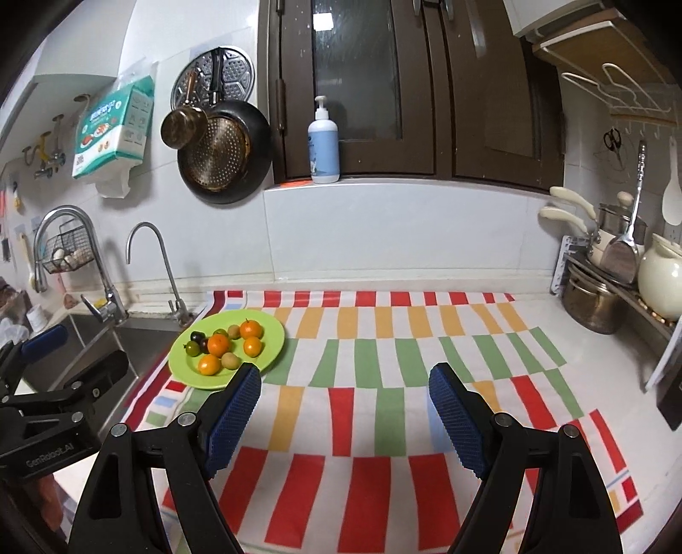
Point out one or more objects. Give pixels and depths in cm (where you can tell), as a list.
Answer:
- white jug (661, 281)
- soap bottle (324, 145): 45.7 cm

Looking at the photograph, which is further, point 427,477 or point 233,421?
point 427,477

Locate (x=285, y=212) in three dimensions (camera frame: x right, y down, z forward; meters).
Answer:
(-0.124, -0.169, 0.518)

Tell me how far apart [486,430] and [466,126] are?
2.060 feet

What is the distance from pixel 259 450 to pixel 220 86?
638mm

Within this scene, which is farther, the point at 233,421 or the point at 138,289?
the point at 138,289

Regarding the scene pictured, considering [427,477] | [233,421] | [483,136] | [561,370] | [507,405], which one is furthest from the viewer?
[483,136]

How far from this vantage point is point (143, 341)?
0.482 meters

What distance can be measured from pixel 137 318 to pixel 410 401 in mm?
716

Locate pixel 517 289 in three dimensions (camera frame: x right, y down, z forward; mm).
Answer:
(433, -9, 560)

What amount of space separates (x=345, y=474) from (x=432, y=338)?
28.4cm

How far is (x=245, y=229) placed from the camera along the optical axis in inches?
21.20

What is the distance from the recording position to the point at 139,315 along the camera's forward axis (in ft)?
1.879

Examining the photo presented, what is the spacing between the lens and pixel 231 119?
383 mm

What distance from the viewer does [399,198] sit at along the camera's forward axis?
1.631 ft

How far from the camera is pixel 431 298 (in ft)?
1.826

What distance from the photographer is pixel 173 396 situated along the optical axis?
32.5 centimetres

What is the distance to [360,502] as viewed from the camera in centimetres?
20.5
